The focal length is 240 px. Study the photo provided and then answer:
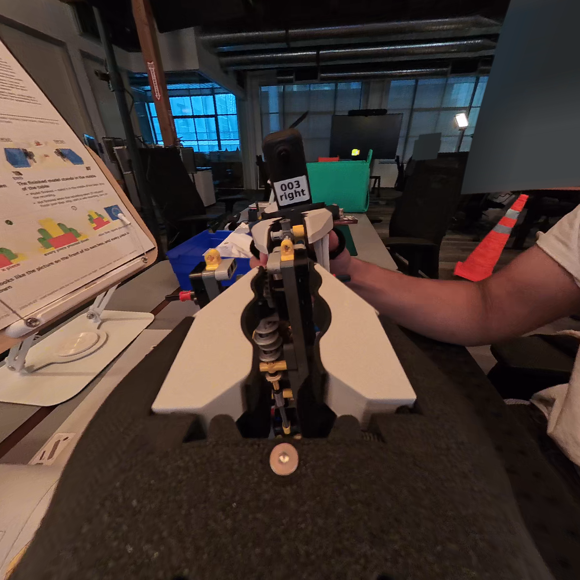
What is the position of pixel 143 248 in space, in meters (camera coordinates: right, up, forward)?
(-0.279, 0.079, 0.462)

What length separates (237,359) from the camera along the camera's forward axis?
76 millimetres

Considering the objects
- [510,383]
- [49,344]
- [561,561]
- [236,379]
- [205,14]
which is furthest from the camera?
[205,14]

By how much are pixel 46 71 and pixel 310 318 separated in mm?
5567

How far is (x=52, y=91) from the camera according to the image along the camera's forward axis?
3448 mm

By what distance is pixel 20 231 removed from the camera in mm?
305

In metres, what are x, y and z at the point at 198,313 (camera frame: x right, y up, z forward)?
(-0.036, -0.009, 0.095)

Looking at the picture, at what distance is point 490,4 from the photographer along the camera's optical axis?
3540 mm

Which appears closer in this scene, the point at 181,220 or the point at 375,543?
the point at 375,543

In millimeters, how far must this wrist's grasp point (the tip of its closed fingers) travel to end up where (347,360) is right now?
86

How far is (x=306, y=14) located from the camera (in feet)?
12.76

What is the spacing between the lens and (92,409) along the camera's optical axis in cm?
32.7

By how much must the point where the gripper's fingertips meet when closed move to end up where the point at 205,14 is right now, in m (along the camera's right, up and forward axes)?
(-0.212, 0.675, 0.457)

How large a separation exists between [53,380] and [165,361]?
451 millimetres

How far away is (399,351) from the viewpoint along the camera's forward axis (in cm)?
7.9

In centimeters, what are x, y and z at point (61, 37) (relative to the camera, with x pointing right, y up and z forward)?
(-323.0, 356.3, 343.5)

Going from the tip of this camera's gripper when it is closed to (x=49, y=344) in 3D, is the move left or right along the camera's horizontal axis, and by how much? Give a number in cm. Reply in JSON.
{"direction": "left", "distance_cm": 43.2}

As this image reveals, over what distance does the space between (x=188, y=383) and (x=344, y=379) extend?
44mm

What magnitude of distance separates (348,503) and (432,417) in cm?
3.1

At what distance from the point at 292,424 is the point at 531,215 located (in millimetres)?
3930

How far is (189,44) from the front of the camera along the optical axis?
426.5 centimetres

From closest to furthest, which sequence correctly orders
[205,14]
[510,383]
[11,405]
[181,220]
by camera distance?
1. [11,405]
2. [510,383]
3. [205,14]
4. [181,220]

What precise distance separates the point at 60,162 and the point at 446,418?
54.8cm

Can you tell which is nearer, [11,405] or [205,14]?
[11,405]

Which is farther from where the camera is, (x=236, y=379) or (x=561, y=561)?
(x=561, y=561)

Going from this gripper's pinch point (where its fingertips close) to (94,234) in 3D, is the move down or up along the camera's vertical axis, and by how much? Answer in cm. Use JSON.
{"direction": "up", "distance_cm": 7.4}

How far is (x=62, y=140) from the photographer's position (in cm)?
38.6
